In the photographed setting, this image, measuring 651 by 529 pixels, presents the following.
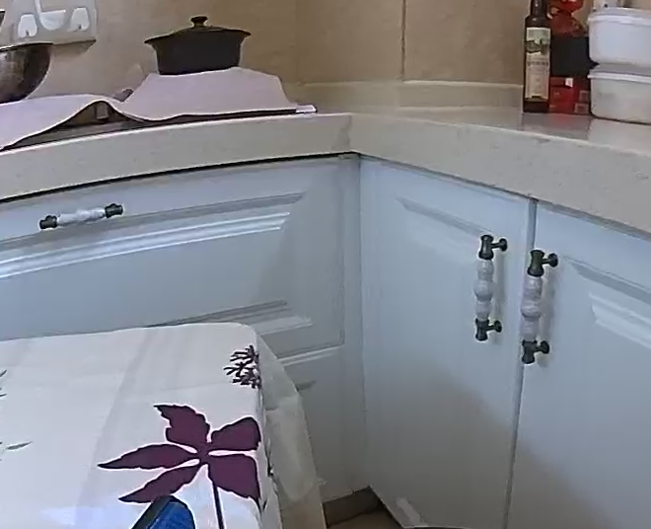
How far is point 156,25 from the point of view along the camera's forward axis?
1263 millimetres

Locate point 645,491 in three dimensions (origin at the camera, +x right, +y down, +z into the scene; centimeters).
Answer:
(28.6, 20.2, 46.7)

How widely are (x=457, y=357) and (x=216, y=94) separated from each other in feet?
1.844

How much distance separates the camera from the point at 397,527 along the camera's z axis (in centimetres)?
105.2

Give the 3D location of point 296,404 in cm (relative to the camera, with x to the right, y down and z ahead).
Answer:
(-3.6, 16.0, 69.2)

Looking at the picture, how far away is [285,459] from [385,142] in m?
0.422

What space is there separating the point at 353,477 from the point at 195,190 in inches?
23.95

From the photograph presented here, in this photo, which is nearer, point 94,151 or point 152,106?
point 94,151

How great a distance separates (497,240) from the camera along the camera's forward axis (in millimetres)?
622

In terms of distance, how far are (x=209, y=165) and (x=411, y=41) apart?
408 mm

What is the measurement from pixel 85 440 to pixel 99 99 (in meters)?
0.561

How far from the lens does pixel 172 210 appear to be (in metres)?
0.838

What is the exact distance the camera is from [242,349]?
0.531 m

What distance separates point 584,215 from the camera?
0.507 m

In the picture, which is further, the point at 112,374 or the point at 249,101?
the point at 249,101

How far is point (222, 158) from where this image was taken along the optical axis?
2.728 ft

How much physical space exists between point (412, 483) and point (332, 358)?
0.801ft

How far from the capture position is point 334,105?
3.998 feet

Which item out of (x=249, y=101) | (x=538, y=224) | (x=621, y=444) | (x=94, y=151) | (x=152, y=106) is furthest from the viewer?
(x=249, y=101)

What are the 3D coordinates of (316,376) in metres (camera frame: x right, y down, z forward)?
(-0.017, 0.185, 1.006)

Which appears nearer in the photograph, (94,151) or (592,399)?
(592,399)

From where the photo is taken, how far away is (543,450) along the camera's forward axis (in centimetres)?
60.0

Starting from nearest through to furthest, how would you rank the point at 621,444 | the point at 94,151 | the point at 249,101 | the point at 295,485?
the point at 621,444 < the point at 295,485 < the point at 94,151 < the point at 249,101
